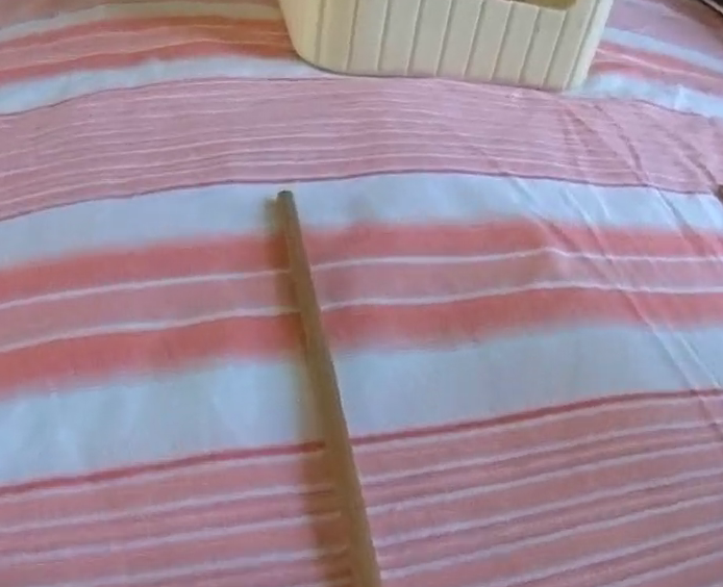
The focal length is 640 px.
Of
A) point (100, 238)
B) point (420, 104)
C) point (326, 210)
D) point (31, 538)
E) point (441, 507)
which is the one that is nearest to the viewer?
point (31, 538)

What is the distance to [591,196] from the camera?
0.26 m

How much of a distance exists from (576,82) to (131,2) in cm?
25.2

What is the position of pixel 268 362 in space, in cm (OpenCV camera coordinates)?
(-2.5, 1.8, 17.2)

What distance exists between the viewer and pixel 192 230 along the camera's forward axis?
8.07 inches

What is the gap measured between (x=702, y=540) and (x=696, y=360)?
7.0cm

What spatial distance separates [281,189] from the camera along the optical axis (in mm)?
225

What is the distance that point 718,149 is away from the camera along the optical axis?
0.33 metres

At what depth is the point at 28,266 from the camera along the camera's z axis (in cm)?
18.6

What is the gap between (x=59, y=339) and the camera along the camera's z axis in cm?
16.7

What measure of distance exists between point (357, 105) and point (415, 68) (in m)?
0.05

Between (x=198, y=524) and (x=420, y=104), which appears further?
(x=420, y=104)

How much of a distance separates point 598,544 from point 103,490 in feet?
0.41

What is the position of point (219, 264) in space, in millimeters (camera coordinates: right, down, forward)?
(-43, -10, 196)

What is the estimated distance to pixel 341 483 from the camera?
150 millimetres

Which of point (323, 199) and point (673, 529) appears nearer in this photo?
point (673, 529)

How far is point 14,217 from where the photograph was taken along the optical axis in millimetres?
202

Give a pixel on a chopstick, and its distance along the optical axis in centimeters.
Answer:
(364, 580), 13.3 centimeters
